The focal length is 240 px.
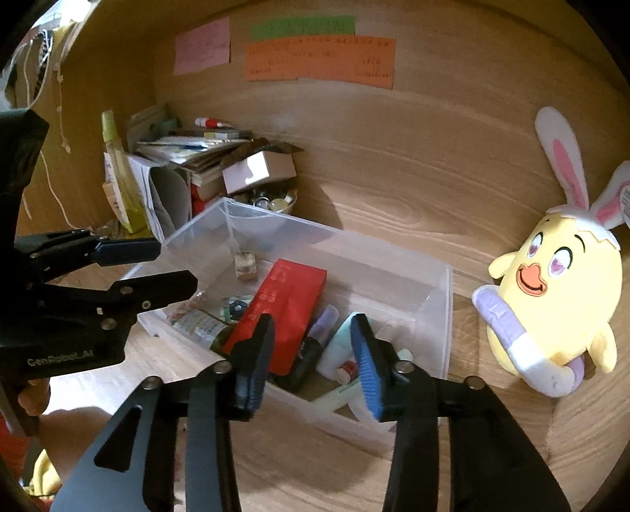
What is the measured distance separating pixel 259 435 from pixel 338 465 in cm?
6.8

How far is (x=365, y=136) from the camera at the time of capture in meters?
0.26

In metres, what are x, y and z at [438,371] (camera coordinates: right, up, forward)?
(0.084, -0.071, 0.132)

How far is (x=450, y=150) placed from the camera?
0.727 ft

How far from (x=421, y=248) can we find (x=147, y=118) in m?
0.52

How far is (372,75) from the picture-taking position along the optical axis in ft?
0.69

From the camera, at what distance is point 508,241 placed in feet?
0.78

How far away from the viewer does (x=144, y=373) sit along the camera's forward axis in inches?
7.14

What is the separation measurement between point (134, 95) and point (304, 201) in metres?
0.43

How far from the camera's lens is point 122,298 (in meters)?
0.09

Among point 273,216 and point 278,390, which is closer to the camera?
point 278,390

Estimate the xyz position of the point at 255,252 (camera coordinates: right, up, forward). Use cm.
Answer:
(-6.9, 1.2, 30.1)

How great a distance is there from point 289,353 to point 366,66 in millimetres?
306

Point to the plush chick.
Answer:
(551,299)

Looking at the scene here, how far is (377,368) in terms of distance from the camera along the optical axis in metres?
0.08

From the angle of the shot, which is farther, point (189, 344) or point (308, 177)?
point (308, 177)

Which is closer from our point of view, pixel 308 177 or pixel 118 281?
pixel 118 281

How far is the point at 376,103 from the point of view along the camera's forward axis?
0.23m
